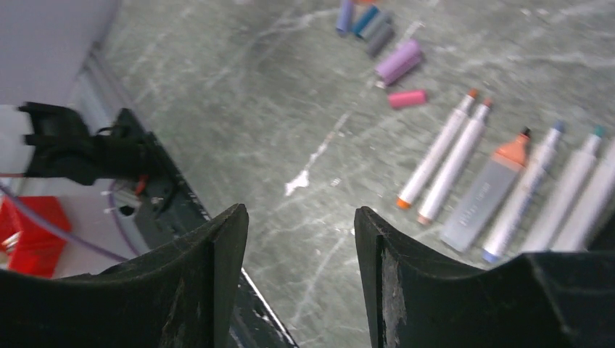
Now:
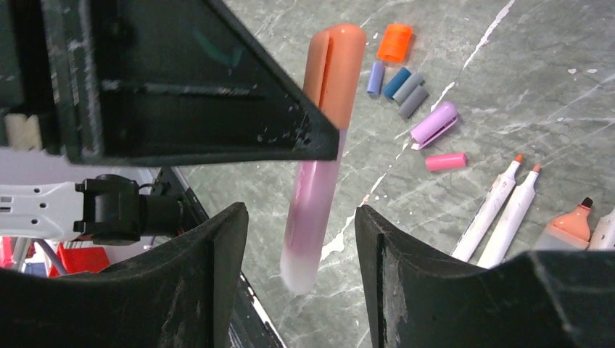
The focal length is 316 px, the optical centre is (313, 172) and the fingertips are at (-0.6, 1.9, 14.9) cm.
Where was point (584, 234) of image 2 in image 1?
[521, 159]
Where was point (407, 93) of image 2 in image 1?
[374, 32]
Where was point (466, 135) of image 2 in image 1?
[428, 73]
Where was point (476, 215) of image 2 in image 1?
[432, 148]
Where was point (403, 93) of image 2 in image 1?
[370, 32]
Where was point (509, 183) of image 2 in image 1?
[462, 116]
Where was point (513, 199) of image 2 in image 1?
[465, 132]
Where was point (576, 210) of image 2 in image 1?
[517, 139]
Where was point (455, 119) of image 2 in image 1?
[419, 58]
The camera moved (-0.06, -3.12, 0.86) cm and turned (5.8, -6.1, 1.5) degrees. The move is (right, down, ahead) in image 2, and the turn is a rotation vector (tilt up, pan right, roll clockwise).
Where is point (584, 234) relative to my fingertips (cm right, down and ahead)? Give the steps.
Same point in image 1: (521, 159)
Lens distortion: small
With the camera's turn undone = (521, 159) rotated by (-5.8, 6.1, -1.5) degrees = (573, 185)
Disparity in y = 185 - 234 = -49 px
Pixels from centre = 185 - 172 = 13 px
Depth = (focal length × move down - pixels from centre × move ahead) / disparity = (316 × (-3.12) - 13 × 0.86) / (-49) = (-985.92 - 11.18) / (-49) = -997.1 / (-49) = 20.3 cm
Right of the camera ≈ 17.7 cm
Down from the camera ≈ 4.0 cm
Offset = (right, down, depth) - fingertips = (17.7, 4.0, 20.3) - (-0.6, 1.9, 14.9) = (18.3, 2.1, 5.4) cm
Between the fingers? no
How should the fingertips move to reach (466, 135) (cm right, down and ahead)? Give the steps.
Same point in image 1: (428, 73)
Lens distortion: small
With the camera's turn undone = (428, 73) rotated by (-5.8, 6.1, -1.5) degrees = (462, 100)
Disparity in y = 100 - 135 = -35 px
Pixels from centre = 100 - 172 = -72 px
Depth = (focal length × move down - pixels from centre × move ahead) / disparity = (316 × (-3.12) - (-72) × 0.86) / (-35) = (-985.92 - (-61.92)) / (-35) = -924 / (-35) = 26.4 cm
Right of the camera = (x - centre x) × depth / focal length = (466 - 313) × 26.4 / 316 = 12.8 cm
Down from the camera = (y - centre y) × depth / focal length = (135 - 172) × 26.4 / 316 = -3.1 cm
Offset = (right, down, depth) - fingertips = (12.8, -3.1, 26.4) - (-0.6, 1.9, 14.9) = (13.4, -5.0, 11.5) cm
Between the fingers? no
